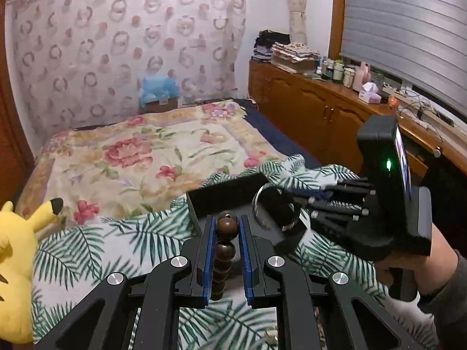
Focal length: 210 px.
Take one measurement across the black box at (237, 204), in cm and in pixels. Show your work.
Actual size: about 16.8 cm
Opposite edges: (190, 191), (303, 223)
Size in the image = sqrt((303 - 190)^2 + (223 - 191)^2) = 117 px
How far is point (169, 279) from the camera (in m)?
0.068
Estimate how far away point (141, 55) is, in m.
1.591
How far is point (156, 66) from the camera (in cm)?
171.7
